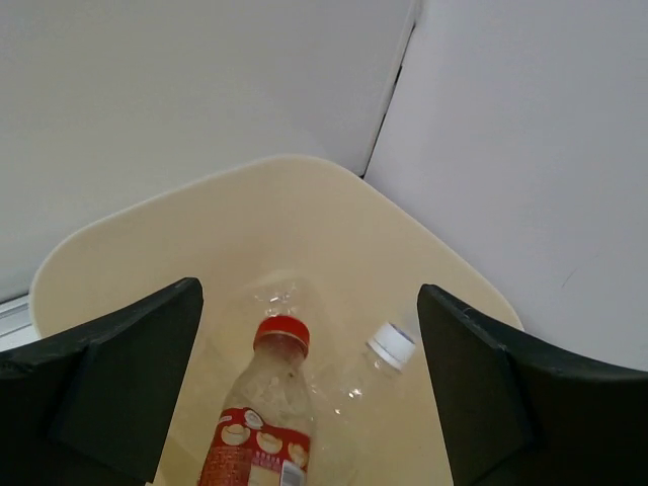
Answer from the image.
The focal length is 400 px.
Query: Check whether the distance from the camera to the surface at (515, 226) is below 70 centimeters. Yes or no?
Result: yes
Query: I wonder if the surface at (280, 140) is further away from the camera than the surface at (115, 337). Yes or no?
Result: yes
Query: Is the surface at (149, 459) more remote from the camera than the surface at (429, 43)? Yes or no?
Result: no
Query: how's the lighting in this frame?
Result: Soft and a bit dim
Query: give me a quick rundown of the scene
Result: The view looks down into a cream plastic container set in a corner against pale surfaces. Clear plastic bottles are inside, one with a red label. Two dark gripper fingers come in from the left and right edges.
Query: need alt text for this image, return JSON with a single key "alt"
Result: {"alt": "Wrist camera view of a gripper over a cream container holding clear plastic bottles"}
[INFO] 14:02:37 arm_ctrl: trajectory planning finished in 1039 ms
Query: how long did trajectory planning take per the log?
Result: Trajectory planning took 1039 ms.
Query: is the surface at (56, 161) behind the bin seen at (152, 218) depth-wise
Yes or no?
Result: yes
